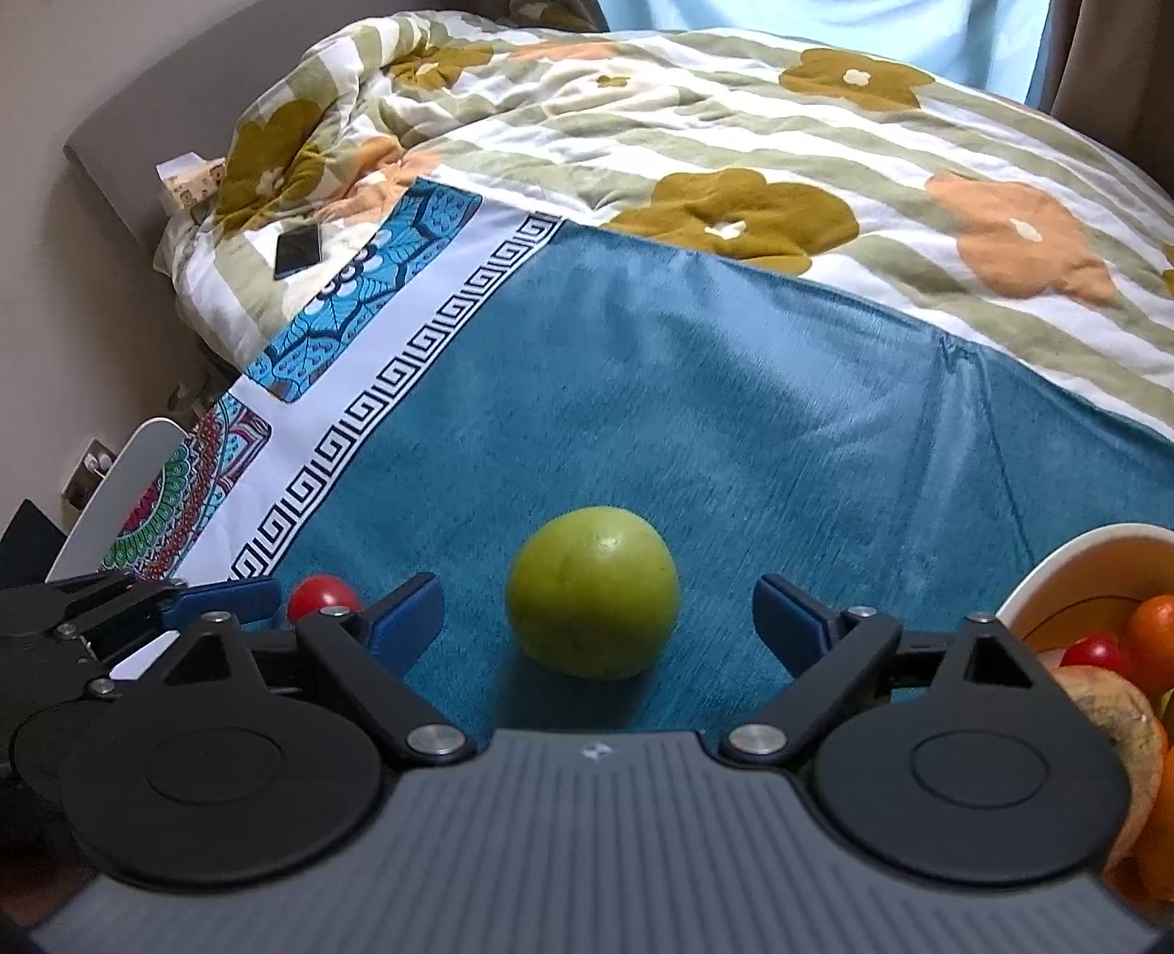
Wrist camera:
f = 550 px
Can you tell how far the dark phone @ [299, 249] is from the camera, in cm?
73.7 centimetres from the camera.
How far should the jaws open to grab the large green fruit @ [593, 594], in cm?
About 5.1 centimetres, judging by the image.
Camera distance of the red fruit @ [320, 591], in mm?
Approximately 185 millimetres.
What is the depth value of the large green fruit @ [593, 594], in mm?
Around 148 millimetres.
